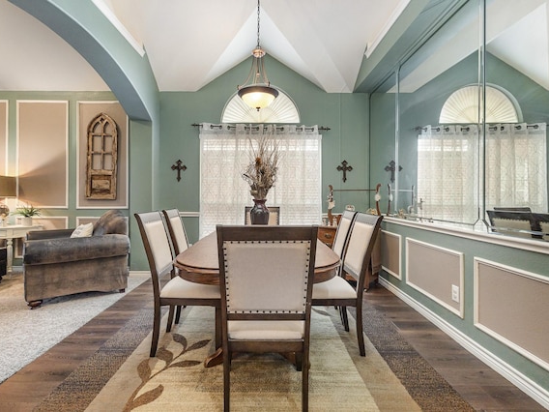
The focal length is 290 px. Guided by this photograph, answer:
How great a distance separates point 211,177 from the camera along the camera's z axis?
4.26 meters

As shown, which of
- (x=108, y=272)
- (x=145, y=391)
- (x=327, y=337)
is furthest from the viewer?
(x=108, y=272)

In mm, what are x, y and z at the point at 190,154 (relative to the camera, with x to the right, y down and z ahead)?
(-1289, -795, 4339)

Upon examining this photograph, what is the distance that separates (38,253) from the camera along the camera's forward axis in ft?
9.00

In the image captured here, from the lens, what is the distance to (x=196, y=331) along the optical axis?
233 cm

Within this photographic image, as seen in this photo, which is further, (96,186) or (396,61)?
(96,186)

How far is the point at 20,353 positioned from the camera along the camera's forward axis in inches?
77.0

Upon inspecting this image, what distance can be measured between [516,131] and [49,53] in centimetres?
520

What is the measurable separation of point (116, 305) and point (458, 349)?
3047mm

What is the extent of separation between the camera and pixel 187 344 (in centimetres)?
211

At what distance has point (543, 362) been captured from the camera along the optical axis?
1611 millimetres

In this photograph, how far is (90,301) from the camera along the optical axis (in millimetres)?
2959

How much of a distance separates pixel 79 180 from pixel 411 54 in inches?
186

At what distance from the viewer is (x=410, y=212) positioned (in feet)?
10.5

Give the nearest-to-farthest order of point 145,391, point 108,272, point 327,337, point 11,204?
point 145,391, point 327,337, point 108,272, point 11,204

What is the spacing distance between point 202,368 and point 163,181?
10.4 feet

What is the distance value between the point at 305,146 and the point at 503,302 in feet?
9.93

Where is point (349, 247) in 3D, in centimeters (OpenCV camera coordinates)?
(59, 32, 228)

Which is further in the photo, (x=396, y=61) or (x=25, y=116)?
(x=25, y=116)

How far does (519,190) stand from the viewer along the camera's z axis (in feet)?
5.97

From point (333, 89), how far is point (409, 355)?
3659 mm

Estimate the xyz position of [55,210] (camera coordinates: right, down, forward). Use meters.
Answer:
(-3.31, 0.06, 4.20)
